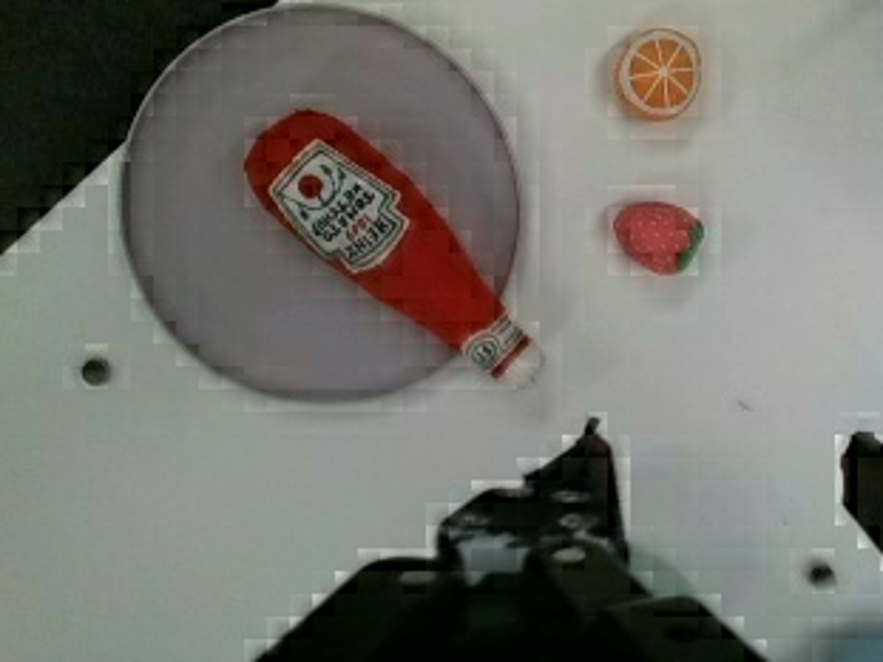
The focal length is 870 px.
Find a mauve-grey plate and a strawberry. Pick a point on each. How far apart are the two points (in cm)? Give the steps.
Mauve-grey plate: at (205, 291), depth: about 52.9 cm
Strawberry: at (654, 237), depth: about 53.0 cm
Difference across the image: about 27.4 cm
Depth difference = 53.0 - 52.9 = 0.1 cm
Straight-line distance = sqrt(difference across the image^2 + depth difference^2) = sqrt(27.4^2 + 0.1^2) = 27.4 cm
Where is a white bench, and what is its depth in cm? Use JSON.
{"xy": [827, 308], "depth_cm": 55.2}
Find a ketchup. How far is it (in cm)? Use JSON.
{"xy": [381, 242], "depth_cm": 48.8}
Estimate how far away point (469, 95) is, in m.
0.53
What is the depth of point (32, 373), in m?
0.55
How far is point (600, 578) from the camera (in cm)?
10.4
